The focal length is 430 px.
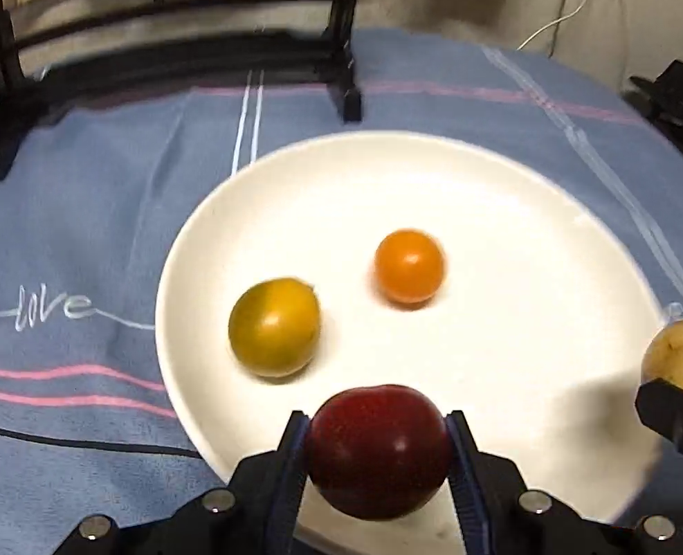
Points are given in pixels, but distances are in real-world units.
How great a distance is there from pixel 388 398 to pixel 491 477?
1.30 inches

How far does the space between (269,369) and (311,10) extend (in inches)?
38.60

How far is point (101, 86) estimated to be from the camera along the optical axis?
332 millimetres

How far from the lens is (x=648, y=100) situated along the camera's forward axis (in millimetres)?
977

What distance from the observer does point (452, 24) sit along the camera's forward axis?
92.2 centimetres

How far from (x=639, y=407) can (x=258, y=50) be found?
39.8cm

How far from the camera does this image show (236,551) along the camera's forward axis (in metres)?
0.06

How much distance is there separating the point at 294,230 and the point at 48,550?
20.5 cm

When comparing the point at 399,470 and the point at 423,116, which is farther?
the point at 423,116

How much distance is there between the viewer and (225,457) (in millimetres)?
129

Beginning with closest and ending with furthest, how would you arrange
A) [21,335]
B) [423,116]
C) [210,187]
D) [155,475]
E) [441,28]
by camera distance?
[155,475], [21,335], [210,187], [423,116], [441,28]

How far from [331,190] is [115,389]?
0.536 feet

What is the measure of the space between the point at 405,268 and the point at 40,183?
0.29 meters

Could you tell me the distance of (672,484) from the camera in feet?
0.49

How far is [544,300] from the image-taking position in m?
0.22

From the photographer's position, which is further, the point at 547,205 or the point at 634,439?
the point at 547,205

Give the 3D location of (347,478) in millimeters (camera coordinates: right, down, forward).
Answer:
(1, 47, 93)

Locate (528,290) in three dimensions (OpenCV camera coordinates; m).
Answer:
(0.106, 0.006, 0.226)

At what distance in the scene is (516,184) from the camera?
0.846ft

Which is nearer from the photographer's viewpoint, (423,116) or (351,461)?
(351,461)

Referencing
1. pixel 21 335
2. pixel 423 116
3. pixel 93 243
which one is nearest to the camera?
pixel 21 335

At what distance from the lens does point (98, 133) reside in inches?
12.38

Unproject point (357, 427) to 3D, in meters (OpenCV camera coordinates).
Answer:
(0.003, 0.035, 0.096)
